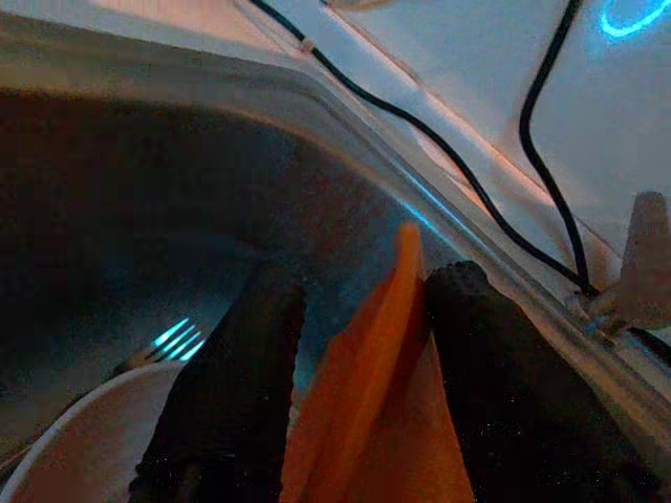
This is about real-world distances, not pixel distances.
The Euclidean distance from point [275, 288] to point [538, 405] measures two inches.
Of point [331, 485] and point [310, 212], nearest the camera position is point [331, 485].
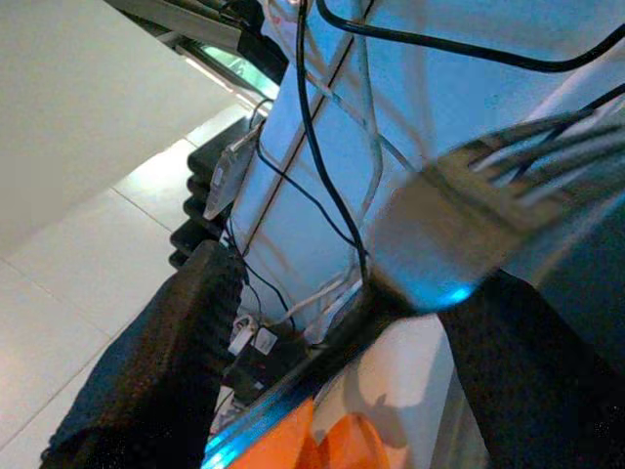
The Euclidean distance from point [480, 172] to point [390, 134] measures twelve inches.
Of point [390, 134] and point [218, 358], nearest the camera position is point [218, 358].
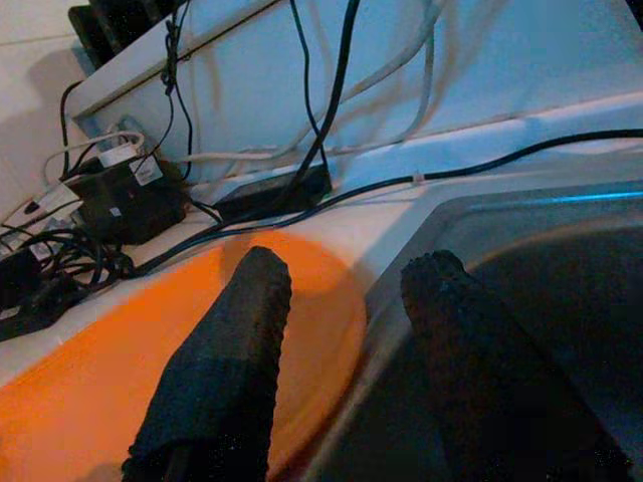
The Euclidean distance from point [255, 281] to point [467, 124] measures twelve inches.
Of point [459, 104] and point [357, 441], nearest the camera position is point [357, 441].
